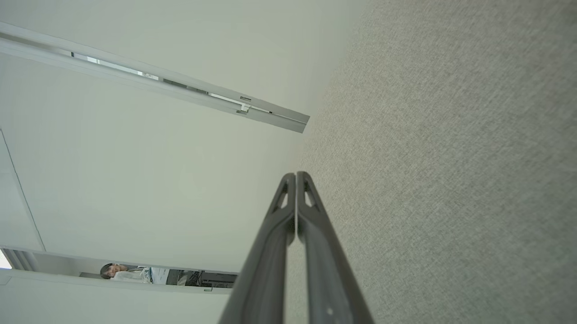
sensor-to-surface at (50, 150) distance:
782 mm.
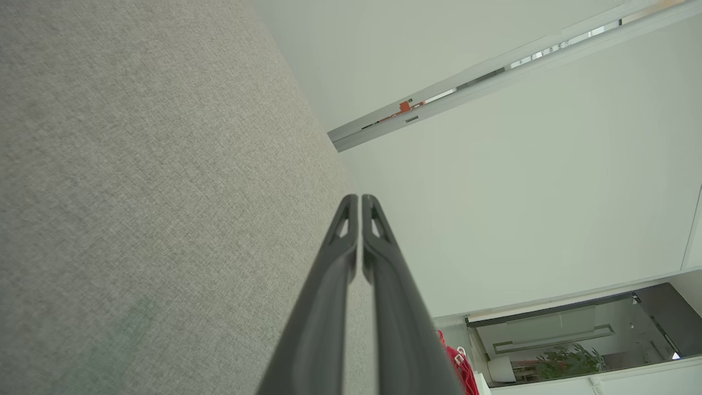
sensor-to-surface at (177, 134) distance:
189 mm.
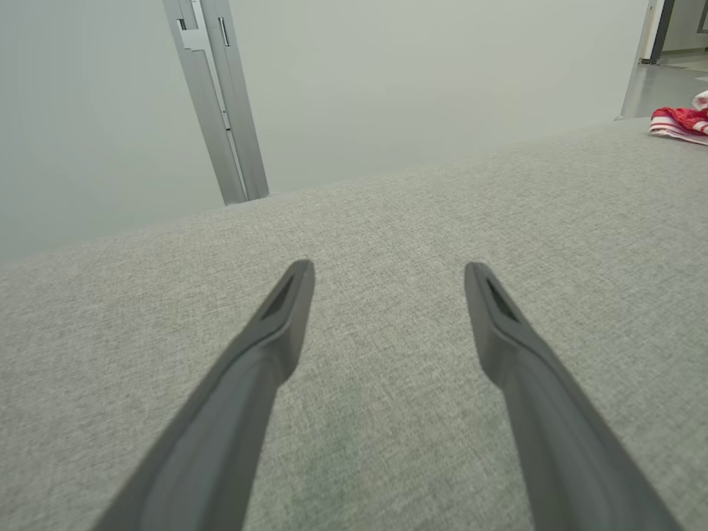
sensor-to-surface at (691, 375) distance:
120 mm.
